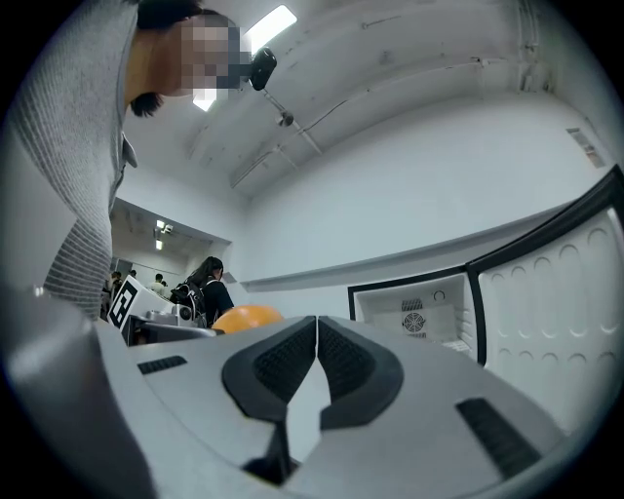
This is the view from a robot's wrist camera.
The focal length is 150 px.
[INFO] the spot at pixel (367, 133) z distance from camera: 1.5 m
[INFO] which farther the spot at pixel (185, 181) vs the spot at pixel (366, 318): The spot at pixel (185, 181)
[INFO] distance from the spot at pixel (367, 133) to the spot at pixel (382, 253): 1.5 m
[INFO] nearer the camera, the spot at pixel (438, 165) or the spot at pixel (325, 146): The spot at pixel (438, 165)
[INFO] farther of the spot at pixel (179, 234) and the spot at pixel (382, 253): The spot at pixel (179, 234)
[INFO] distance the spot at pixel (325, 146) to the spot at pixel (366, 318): 2.1 m
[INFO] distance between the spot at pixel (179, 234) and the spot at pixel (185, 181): 3.5 m
